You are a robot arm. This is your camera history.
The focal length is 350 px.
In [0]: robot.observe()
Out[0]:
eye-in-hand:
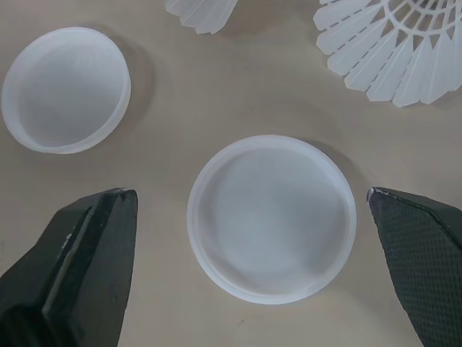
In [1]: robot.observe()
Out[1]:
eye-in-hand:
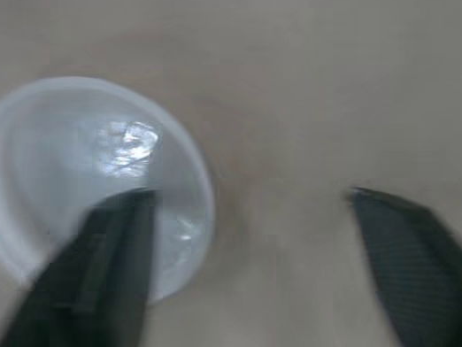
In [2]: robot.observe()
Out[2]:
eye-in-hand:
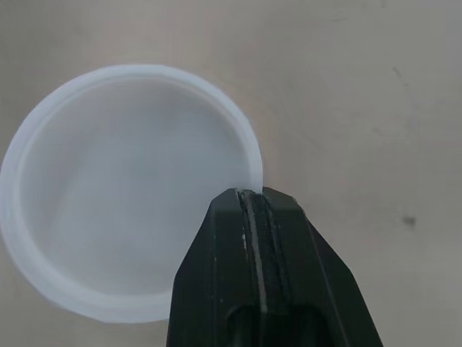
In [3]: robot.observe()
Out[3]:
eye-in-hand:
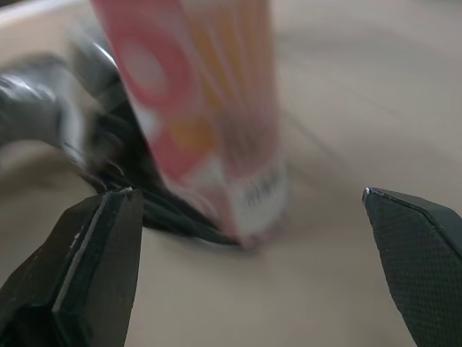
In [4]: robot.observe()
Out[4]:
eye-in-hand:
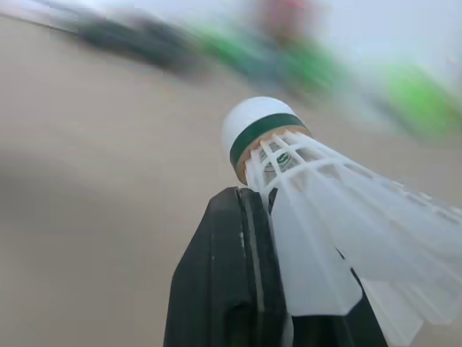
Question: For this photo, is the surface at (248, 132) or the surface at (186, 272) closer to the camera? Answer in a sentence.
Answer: Of the surface at (248, 132) and the surface at (186, 272), the shallower in depth is the surface at (186, 272).

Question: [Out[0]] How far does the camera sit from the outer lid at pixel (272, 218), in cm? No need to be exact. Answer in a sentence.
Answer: The outer lid at pixel (272, 218) sits 14 cm from the camera.

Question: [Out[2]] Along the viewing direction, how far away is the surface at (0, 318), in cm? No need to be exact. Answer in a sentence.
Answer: The range from the camera to the surface at (0, 318) is 10 cm.

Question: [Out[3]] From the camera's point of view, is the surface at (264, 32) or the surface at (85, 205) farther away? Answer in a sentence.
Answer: Measured from the camera, the farther of the surface at (85, 205) and the surface at (264, 32) is the surface at (264, 32).

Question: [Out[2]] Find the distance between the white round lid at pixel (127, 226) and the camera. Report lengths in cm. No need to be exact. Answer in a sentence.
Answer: The distance between the lens and the white round lid at pixel (127, 226) is 10 cm.

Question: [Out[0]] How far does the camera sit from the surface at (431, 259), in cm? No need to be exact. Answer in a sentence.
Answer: From where the picture was taken, the surface at (431, 259) is about 7 cm away.

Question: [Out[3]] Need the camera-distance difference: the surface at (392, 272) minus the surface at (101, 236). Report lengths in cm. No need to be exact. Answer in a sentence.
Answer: With the surface at (101, 236) set to zero depth, the surface at (392, 272) sits at 2 cm.

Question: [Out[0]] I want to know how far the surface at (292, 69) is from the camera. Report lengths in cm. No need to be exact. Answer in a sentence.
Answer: The estimated depth of the surface at (292, 69) from the camera is 16 cm.

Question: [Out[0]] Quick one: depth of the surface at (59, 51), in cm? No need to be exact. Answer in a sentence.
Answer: The photo places the surface at (59, 51) at a depth of 18 cm.

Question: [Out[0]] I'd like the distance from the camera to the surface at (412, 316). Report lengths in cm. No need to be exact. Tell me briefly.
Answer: The depth of the surface at (412, 316) is 8 cm.

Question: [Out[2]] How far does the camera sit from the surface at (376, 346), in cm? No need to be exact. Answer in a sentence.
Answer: The distance between the camera and the surface at (376, 346) comes out to 6 cm.

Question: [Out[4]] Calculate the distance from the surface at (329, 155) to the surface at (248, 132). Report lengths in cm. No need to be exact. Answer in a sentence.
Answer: Taking depth into account, the surface at (329, 155) and the surface at (248, 132) are 2 cm apart.

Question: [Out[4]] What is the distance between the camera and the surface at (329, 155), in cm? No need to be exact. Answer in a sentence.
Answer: The estimated depth of the surface at (329, 155) from the camera is 9 cm.

